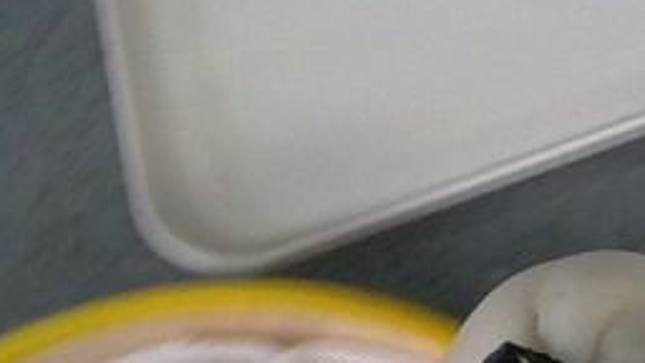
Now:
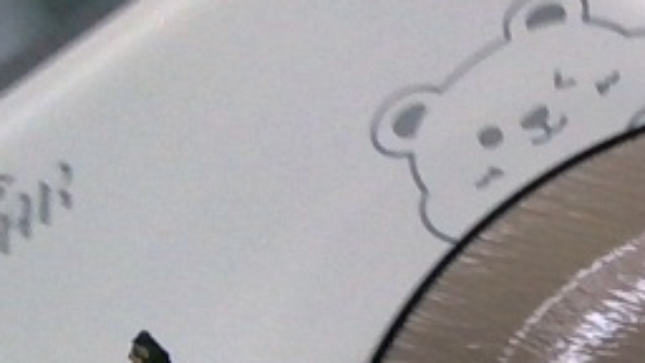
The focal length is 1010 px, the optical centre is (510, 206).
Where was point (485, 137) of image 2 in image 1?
out of view
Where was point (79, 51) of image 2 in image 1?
out of view
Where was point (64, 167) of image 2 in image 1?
out of view
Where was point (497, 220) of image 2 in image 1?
out of view
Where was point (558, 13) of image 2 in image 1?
out of view
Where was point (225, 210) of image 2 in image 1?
out of view
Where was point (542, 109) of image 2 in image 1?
out of view
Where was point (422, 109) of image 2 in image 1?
out of view
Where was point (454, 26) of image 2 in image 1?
out of view
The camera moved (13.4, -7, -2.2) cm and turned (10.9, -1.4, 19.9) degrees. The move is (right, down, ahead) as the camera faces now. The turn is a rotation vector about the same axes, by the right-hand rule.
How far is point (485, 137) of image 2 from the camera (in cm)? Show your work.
Match in image 1: out of view, so can't triangulate
Estimated depth ≈ 37.4 cm
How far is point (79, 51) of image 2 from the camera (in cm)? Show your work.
Match in image 1: out of view, so can't triangulate
Estimated depth ≈ 49.2 cm
